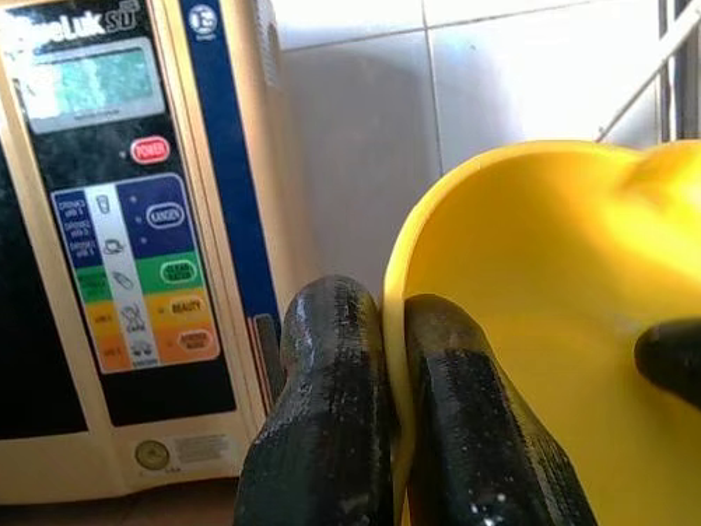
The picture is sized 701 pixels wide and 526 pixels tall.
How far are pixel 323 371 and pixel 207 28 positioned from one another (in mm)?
249

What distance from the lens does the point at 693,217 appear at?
160 mm

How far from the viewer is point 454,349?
7.6 centimetres

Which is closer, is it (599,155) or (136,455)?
(599,155)

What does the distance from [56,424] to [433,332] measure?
30.3 cm

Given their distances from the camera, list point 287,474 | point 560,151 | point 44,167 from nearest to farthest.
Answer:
point 287,474 < point 560,151 < point 44,167

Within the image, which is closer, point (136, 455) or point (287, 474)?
point (287, 474)

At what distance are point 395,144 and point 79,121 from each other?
24.1cm

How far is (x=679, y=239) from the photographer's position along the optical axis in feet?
0.530

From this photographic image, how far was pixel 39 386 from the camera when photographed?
0.309m

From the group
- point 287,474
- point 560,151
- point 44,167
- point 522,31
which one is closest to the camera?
point 287,474

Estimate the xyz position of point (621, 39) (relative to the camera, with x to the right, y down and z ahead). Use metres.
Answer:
(0.204, -0.168, 0.429)

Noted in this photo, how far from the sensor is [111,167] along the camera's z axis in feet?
0.934

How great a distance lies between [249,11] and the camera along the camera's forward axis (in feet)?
0.914

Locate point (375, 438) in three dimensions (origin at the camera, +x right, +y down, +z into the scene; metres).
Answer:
(0.003, 0.020, 0.062)

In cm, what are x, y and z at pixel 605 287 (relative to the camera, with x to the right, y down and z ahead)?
(7.3, 0.7, 16.2)

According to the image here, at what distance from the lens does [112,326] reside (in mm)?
300

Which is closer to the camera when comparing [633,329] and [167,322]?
[633,329]

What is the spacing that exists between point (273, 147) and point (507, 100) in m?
0.230

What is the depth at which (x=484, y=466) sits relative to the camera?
0.059 metres

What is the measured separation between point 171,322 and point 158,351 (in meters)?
0.018

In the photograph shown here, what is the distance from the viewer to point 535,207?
150 mm

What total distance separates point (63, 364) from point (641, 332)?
28.3 centimetres
